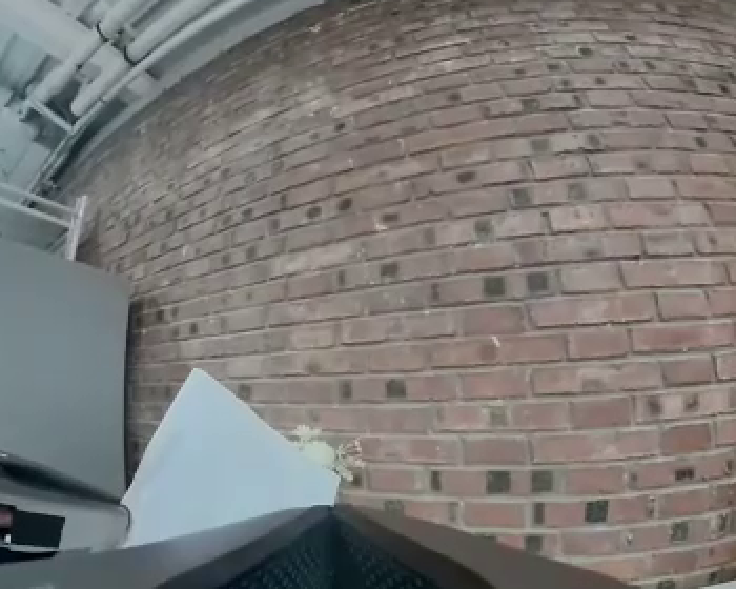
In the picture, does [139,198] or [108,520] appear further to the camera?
[139,198]

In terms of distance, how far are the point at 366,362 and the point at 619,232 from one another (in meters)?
0.55

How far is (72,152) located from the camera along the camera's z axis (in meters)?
1.51

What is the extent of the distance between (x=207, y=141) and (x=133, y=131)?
70.5 cm

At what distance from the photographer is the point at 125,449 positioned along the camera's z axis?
77.8 centimetres

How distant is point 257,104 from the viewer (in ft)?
3.14

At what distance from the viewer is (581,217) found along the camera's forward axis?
1.850ft

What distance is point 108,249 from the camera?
1.07m

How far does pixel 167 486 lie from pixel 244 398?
0.55 m

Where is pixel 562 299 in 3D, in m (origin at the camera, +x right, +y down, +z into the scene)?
(0.349, -0.001, 0.536)

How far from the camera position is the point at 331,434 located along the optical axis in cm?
59.4

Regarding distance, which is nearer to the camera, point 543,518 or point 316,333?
point 543,518

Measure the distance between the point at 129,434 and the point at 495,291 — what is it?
1111 mm

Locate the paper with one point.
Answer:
[215, 453]

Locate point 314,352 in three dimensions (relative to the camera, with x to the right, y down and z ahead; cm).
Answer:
(-11.3, 12.1, 65.7)

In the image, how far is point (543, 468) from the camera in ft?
1.52

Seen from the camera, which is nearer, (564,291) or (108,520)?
(108,520)

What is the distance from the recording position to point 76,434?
0.57m
